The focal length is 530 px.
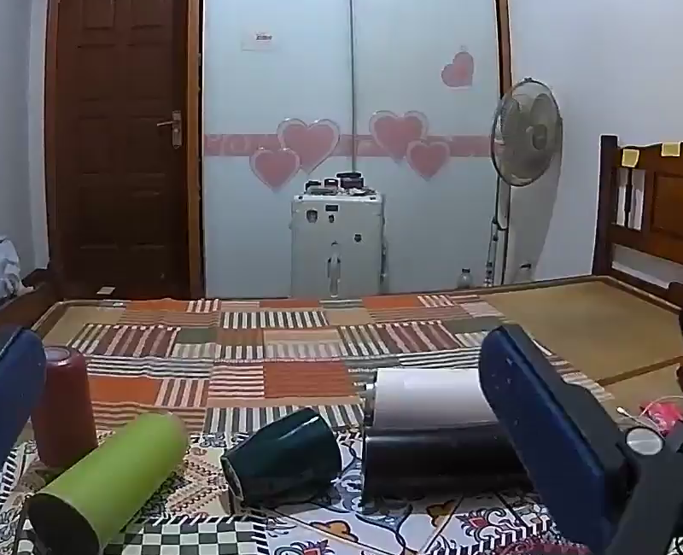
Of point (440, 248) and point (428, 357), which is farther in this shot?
point (440, 248)

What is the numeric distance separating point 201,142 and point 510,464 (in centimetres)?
209.9

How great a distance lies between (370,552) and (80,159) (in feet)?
9.38

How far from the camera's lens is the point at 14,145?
233.6 cm

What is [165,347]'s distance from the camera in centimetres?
120.7

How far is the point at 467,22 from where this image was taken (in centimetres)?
231.7

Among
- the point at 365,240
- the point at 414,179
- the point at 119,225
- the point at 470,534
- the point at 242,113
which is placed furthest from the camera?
the point at 119,225

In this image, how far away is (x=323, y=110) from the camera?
2301mm

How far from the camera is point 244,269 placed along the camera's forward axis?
7.901ft

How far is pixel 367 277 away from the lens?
6.903 ft

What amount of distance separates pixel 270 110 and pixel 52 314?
137.2 centimetres

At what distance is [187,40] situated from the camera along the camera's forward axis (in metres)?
2.06

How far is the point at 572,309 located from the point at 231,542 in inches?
54.79

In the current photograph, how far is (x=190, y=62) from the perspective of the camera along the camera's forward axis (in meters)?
2.09

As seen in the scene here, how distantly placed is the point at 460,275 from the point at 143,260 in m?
1.74

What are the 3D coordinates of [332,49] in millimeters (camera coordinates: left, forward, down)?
(24, 2236, -1030)

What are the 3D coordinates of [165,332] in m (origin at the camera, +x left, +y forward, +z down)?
(0.449, 1.305, 0.152)

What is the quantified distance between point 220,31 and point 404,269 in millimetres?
1418

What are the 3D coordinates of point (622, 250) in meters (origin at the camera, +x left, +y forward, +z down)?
(-1.048, 1.751, -0.053)

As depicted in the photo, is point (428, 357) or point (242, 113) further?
point (242, 113)

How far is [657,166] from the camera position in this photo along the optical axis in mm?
1493

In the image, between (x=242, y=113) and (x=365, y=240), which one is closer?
(x=365, y=240)

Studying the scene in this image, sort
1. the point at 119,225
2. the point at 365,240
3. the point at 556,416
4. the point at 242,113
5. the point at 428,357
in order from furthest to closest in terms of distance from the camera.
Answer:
the point at 119,225 > the point at 242,113 > the point at 365,240 > the point at 428,357 > the point at 556,416
